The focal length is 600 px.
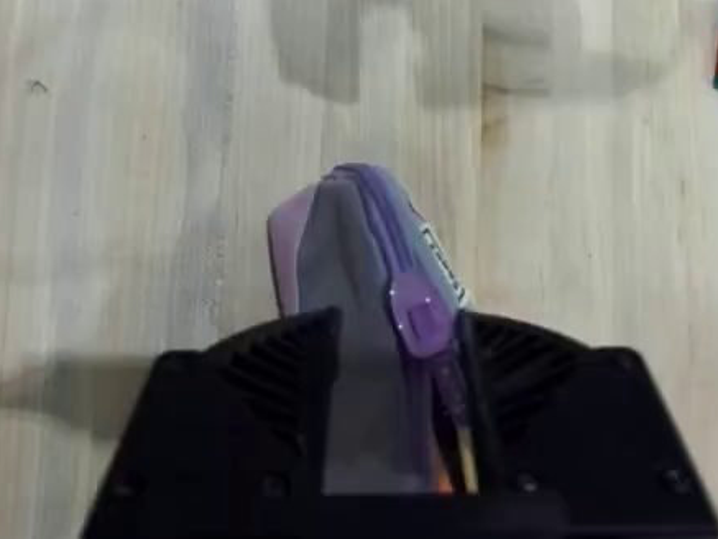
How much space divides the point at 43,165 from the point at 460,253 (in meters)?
0.207

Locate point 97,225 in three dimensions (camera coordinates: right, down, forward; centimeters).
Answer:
(-11.8, -2.0, 28.1)

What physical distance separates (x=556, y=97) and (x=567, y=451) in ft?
0.940

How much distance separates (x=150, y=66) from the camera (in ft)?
0.962

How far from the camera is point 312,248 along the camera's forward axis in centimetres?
26.7

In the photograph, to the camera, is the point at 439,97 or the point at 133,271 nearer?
the point at 133,271

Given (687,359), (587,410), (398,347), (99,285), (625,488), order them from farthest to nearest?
1. (687,359)
2. (99,285)
3. (398,347)
4. (587,410)
5. (625,488)

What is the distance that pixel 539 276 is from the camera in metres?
0.342

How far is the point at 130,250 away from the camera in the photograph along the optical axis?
11.16 inches

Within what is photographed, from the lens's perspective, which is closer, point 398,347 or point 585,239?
point 398,347

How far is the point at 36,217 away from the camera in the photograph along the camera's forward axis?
0.900ft

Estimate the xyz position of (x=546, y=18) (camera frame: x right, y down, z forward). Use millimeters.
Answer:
(114, -152, 359)

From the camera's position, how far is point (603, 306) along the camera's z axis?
1.155 feet

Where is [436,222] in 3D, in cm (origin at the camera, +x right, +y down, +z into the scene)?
(4.2, -2.6, 32.7)

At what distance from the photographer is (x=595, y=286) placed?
0.352m

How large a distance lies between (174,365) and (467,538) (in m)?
0.082

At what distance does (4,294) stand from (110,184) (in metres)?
0.065

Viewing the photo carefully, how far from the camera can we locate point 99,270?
27.9cm

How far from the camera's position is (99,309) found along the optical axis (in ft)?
0.911

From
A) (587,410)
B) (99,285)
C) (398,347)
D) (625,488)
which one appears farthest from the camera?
(99,285)

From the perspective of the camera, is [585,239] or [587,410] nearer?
[587,410]

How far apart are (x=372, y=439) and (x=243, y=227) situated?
128 millimetres

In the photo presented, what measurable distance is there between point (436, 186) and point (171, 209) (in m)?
0.138
